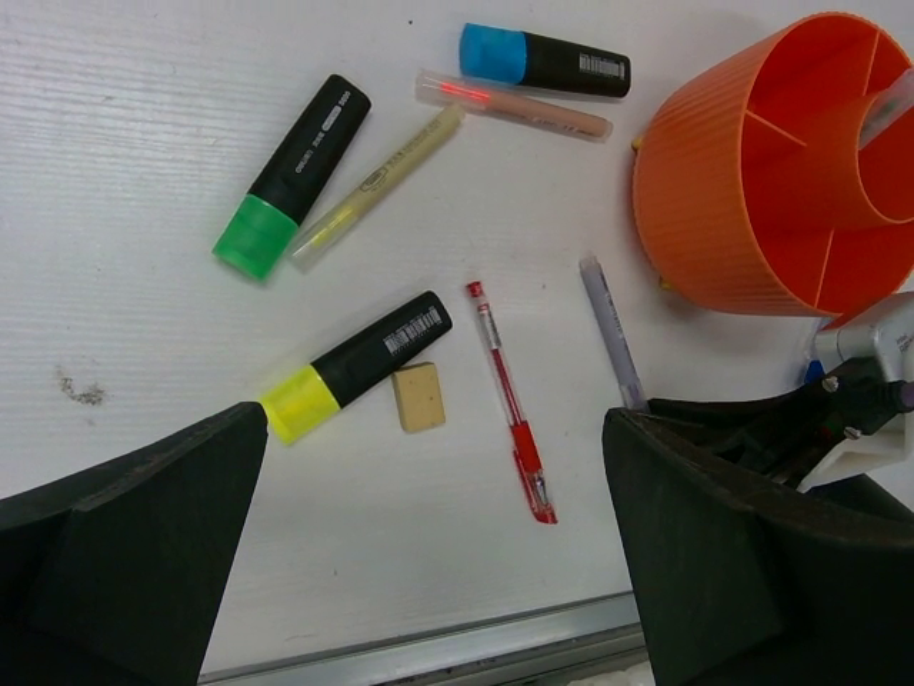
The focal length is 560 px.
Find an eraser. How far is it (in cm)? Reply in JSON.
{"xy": [417, 396], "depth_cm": 28.7}
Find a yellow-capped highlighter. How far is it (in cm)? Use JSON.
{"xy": [357, 365], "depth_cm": 27.1}
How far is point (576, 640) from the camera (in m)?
0.356
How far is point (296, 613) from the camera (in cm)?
28.2
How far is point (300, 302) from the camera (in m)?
0.274
